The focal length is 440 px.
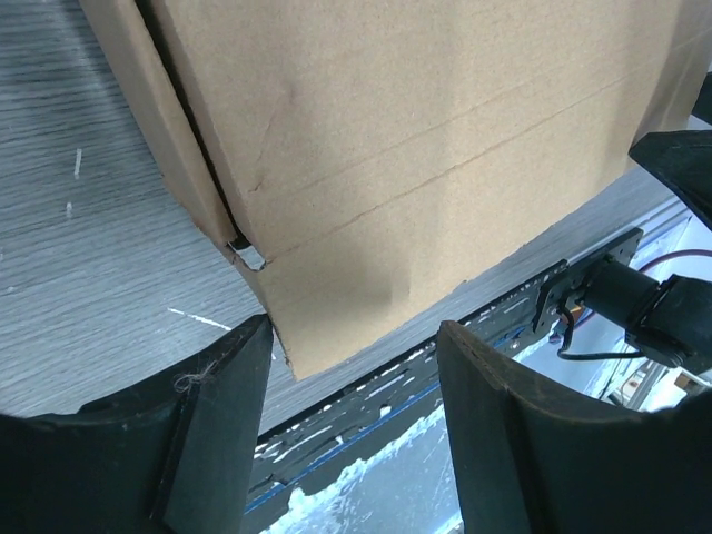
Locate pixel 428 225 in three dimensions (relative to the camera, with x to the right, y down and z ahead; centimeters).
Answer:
(2.4, -1.5, 14.6)

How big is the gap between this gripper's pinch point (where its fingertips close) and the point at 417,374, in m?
0.25

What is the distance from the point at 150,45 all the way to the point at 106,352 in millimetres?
148

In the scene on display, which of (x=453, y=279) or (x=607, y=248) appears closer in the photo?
(x=453, y=279)

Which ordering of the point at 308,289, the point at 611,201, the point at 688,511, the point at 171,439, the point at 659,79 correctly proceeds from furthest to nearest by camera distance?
the point at 611,201
the point at 659,79
the point at 308,289
the point at 171,439
the point at 688,511

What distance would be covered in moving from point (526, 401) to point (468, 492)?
0.04 metres

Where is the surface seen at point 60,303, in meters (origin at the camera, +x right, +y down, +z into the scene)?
(-0.115, 0.013, 0.167)

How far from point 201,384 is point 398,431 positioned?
1.149 ft

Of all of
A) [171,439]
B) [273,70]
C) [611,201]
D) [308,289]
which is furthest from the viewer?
[611,201]

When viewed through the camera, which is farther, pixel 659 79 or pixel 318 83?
pixel 659 79

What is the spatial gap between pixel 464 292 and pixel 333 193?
260 millimetres

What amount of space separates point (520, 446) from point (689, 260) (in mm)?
819

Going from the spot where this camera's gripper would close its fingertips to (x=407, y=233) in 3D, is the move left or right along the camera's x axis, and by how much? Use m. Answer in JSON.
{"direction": "right", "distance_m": 0.019}

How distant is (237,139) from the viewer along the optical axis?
9.7 centimetres

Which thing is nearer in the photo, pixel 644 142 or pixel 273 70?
pixel 273 70

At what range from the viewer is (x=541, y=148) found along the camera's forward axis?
0.16 metres

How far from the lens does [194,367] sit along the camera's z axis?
0.10 metres

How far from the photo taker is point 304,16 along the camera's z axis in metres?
0.09

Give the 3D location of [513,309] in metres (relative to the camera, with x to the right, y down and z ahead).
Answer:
(0.157, 0.041, 0.435)

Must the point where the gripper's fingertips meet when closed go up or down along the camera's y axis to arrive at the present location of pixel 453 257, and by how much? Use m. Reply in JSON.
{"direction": "up", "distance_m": 0.021}

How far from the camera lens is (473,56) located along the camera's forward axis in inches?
4.86

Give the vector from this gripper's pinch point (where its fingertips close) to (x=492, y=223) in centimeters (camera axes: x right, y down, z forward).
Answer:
(5.4, -3.5, 1.8)

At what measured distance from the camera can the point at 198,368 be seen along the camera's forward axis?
95mm

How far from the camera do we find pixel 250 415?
119 millimetres

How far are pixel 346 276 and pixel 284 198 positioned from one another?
0.04m

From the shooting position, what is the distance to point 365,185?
0.12m

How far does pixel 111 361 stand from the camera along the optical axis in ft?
0.64
